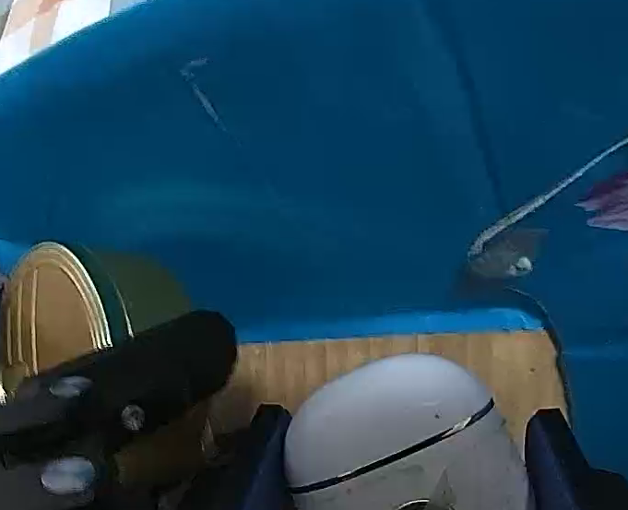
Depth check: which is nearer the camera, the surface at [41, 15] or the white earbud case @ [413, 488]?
white earbud case @ [413, 488]
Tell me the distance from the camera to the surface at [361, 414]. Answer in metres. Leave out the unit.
0.103
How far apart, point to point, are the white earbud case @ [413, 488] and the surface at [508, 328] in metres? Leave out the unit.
0.084
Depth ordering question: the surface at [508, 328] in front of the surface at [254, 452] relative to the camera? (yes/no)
no
